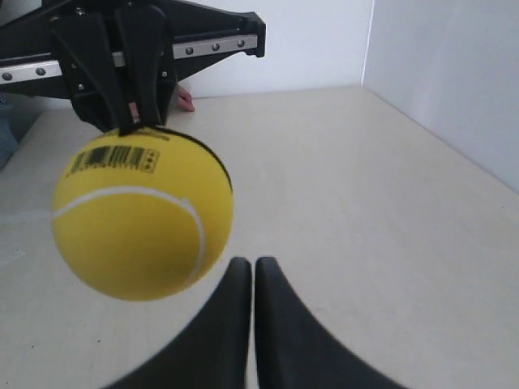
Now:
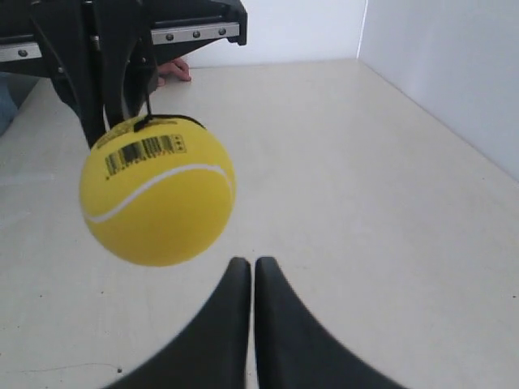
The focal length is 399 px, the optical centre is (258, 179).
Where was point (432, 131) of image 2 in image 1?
[445, 156]
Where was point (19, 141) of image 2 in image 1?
[19, 177]
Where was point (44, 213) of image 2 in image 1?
[39, 253]
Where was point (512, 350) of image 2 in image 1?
out of view
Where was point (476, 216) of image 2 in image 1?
[500, 247]
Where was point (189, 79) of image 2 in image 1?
[193, 110]
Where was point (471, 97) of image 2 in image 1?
[484, 121]
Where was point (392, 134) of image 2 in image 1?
[403, 160]
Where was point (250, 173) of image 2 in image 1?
[256, 205]
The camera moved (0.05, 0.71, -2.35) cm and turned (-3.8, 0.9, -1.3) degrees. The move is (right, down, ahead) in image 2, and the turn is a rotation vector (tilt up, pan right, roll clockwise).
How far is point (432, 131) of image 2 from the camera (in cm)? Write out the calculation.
In image 1: (445, 156)
Lens distortion: small
With the camera's turn undone = (445, 156) rotated by (3.8, -0.9, 1.3) degrees = (439, 134)
Shift in x = 439 - 432 = 7 px, too small to triangulate
Depth: about 64.0 cm
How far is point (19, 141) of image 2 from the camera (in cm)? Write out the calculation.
In image 1: (19, 177)
Lens distortion: small
With the camera's turn undone = (19, 177) rotated by (3.8, -0.9, 1.3) degrees = (10, 145)
Shift in x = 10 - 19 = -9 px, too small to triangulate
Depth: about 59.3 cm
